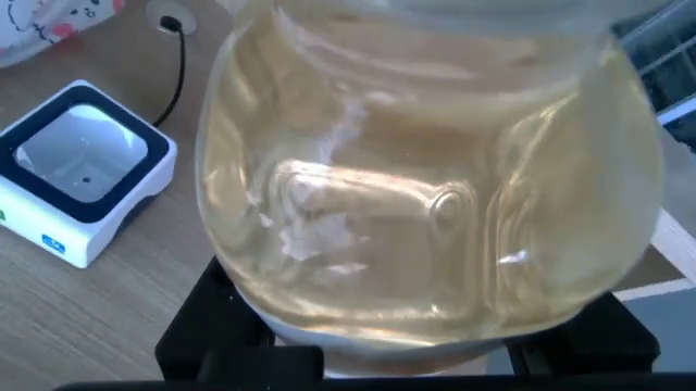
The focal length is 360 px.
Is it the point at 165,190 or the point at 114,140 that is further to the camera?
the point at 165,190

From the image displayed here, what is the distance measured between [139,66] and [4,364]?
0.976 feet

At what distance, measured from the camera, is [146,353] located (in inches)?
11.18

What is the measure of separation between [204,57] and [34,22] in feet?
0.56

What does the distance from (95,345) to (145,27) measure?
0.35 meters

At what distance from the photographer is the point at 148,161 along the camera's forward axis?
289mm

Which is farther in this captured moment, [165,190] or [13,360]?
[165,190]

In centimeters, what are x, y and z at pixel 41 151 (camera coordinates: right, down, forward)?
(-22.1, -2.9, 25.2)

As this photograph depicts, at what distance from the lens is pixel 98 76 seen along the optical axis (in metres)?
0.36

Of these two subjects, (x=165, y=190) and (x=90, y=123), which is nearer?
(x=90, y=123)

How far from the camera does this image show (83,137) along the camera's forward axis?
0.27m

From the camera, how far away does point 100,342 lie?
271 millimetres

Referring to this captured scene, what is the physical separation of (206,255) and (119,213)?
92mm

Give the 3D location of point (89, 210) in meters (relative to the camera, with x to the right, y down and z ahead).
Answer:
(-0.189, 0.013, 0.255)

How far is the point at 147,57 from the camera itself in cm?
39.8

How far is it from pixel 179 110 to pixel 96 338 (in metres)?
0.24

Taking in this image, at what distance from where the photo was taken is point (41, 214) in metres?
0.24

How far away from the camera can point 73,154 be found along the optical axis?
0.26 meters

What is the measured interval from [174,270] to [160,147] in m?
0.11

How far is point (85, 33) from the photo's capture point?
372mm

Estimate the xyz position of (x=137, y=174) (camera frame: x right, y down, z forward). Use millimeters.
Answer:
(-169, -14, 281)
